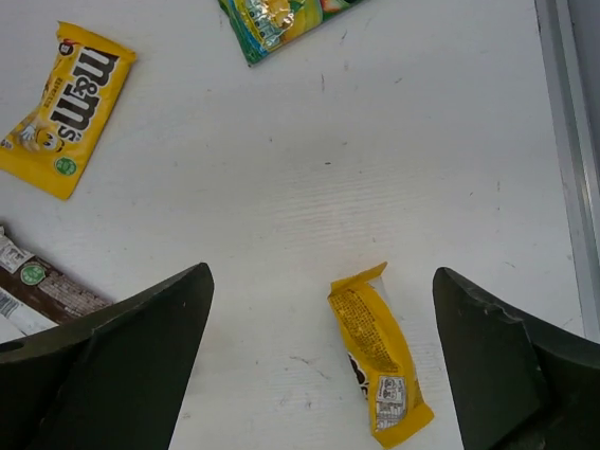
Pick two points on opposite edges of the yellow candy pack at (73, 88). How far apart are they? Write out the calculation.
Actual size ≈ 13.4 cm
Opposite edges: (28, 182), (100, 36)
Size in the image = sqrt((100 - 28)^2 + (182 - 36)^2) = 163 px
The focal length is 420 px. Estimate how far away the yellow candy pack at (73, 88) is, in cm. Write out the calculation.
Depth = focal length * actual size / size in the image = 420 * 13.4 / 163 = 34.5 cm
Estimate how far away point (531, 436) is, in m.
0.076
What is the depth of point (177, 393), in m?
0.120
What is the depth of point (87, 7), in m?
0.355
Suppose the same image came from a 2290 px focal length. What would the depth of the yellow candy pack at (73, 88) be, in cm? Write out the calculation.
Depth = focal length * actual size / size in the image = 2290 * 13.4 / 163 = 188.3 cm
